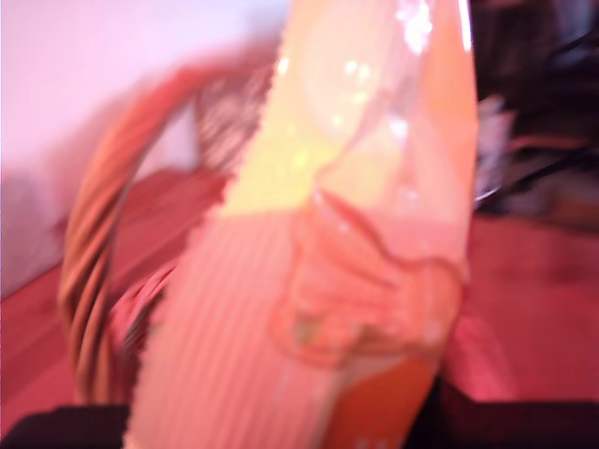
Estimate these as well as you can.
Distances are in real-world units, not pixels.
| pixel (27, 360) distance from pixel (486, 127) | 1585 mm |
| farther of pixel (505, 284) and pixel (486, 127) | pixel (486, 127) |
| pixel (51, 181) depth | 576 mm |
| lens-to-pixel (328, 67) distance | 71 mm |
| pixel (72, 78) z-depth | 575 mm |
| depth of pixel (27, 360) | 377 mm |
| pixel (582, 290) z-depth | 405 mm |
